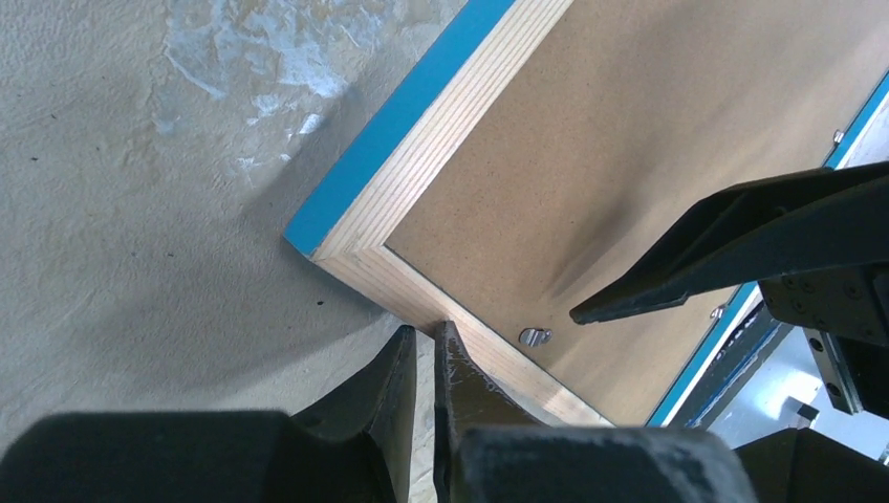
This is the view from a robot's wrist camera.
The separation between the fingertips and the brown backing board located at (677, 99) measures 0.158 metres.
